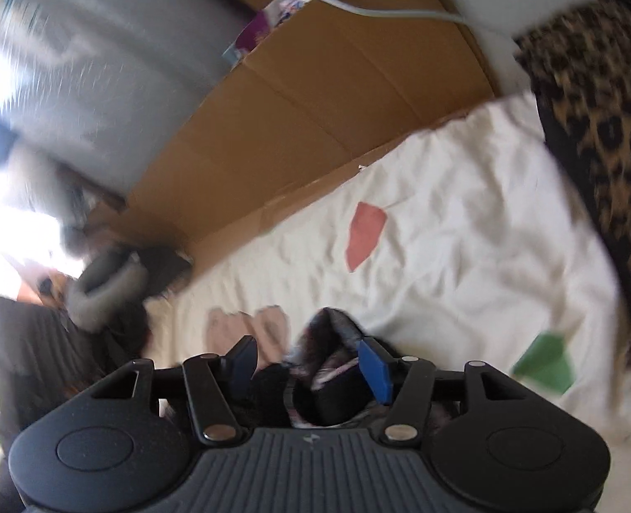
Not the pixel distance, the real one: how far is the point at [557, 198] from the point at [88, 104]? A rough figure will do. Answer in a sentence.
In the real scene, the point at [557, 198] and the point at [88, 104] are separated by 72 cm, point to point.
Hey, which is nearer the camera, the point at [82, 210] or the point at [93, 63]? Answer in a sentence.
Weighing the point at [82, 210] against the point at [93, 63] for camera distance, the nearer is the point at [93, 63].
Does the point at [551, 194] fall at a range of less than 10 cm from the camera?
no
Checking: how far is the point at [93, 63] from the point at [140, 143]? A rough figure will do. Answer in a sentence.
The straight-line distance between the point at [93, 63] and the point at [140, 143] is 20 cm.
